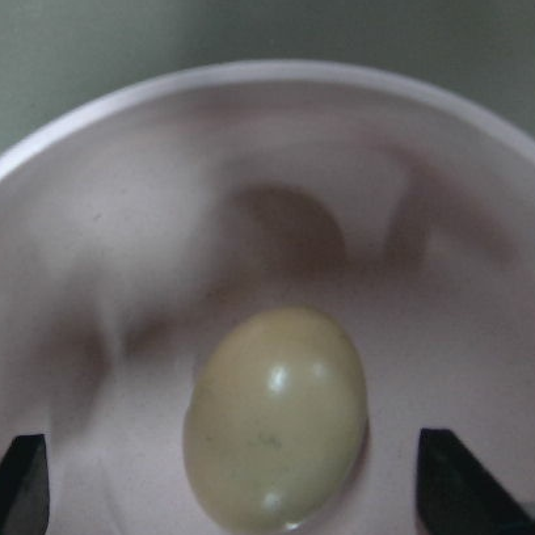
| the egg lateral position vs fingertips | Right: 1 cm |
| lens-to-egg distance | 14 cm |
